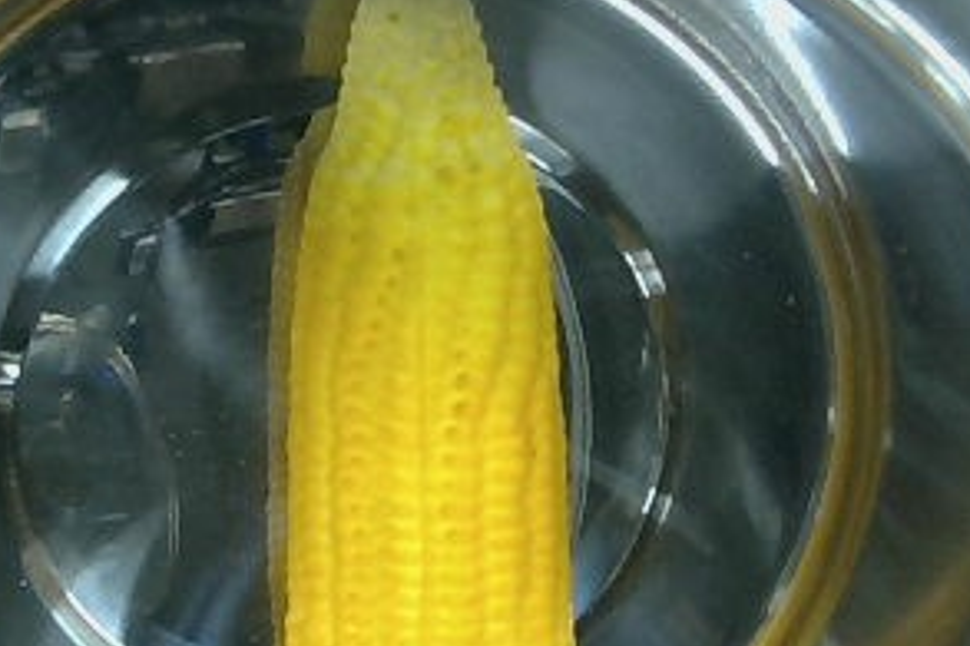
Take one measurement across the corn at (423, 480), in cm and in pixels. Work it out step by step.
Physical size ≈ 4.7 cm
Endpoints: (278, 487), (563, 475)
Size in pixels = √((563 - 278)² + (487 - 475)²) = 285 px
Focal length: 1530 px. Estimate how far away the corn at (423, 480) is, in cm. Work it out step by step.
Distance = focal length × physical size / size in pixels = 1530 × 4.7 / 285 = 25.2 cm
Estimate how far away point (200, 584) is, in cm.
31.1
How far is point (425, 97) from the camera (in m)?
0.23
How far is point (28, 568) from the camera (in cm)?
30.4
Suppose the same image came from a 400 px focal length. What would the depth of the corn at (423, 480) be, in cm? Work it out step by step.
Distance = focal length × physical size / size in pixels = 400 × 4.7 / 285 = 6.6 cm
